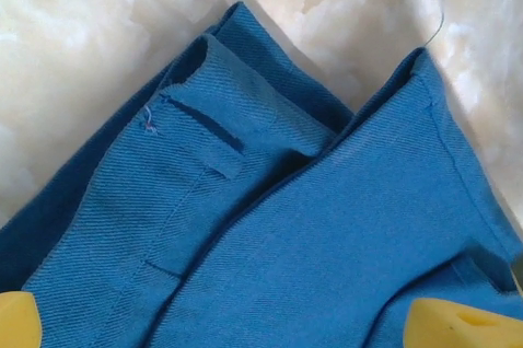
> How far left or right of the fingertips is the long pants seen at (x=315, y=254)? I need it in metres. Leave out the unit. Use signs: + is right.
+0.050
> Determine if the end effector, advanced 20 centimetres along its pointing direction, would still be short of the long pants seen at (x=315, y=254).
No
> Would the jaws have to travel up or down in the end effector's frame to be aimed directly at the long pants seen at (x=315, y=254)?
down
